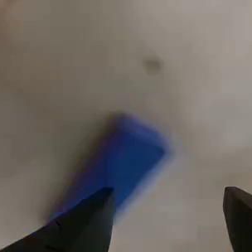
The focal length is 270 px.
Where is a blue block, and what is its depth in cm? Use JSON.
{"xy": [114, 166], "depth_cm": 12.4}
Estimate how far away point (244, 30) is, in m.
0.102
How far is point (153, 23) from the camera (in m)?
0.095
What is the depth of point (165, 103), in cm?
11.4
